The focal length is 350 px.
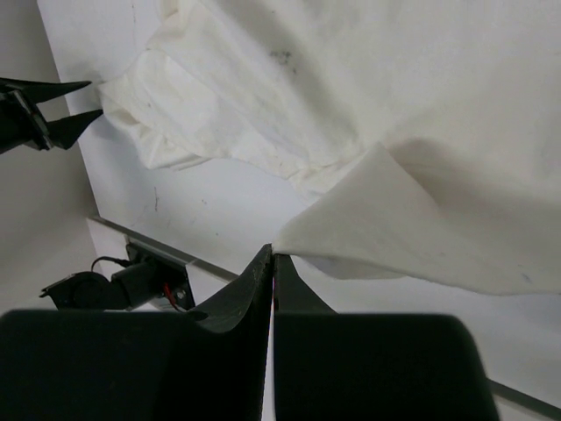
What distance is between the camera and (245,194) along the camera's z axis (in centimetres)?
34.3

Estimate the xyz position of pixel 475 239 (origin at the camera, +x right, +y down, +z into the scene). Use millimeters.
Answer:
(107, 18, 196)

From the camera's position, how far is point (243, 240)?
1.219ft

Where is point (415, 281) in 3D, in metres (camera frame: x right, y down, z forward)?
(0.089, 0.052, 0.242)

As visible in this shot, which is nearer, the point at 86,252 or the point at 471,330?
the point at 471,330

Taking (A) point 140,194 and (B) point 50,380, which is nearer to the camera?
(B) point 50,380

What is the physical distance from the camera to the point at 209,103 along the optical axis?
1.035 ft

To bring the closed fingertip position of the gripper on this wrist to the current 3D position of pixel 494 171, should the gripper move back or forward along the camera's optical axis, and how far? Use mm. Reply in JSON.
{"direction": "forward", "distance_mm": 37}

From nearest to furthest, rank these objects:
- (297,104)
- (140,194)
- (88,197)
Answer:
(297,104), (140,194), (88,197)

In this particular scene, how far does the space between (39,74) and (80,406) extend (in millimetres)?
793

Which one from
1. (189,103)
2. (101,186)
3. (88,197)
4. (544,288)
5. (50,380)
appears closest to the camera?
(50,380)

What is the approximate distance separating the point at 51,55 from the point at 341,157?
0.667 meters

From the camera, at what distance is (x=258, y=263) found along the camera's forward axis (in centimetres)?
12.1

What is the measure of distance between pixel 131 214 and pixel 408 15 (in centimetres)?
51.4

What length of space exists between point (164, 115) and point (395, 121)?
0.250 m

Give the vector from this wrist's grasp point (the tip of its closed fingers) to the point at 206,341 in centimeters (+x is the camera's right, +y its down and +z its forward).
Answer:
(-0.4, -0.3, -10.7)

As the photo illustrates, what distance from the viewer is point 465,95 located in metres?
0.183

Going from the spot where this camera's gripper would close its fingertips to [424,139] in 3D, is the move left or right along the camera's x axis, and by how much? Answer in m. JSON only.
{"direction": "right", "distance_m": 0.088}

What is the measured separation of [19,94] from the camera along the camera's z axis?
0.416m

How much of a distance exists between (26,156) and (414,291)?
0.708 metres

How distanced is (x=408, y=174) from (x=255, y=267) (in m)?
0.137

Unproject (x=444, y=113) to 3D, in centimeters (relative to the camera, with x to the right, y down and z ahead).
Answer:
(8.9, -5.3, 19.3)

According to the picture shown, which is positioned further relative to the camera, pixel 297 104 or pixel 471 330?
pixel 297 104

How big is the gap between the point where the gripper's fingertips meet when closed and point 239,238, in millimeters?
230

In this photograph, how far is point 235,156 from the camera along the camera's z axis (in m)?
0.331

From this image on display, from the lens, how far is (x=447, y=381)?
3.0 cm

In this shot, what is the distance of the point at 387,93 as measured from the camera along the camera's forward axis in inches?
8.35
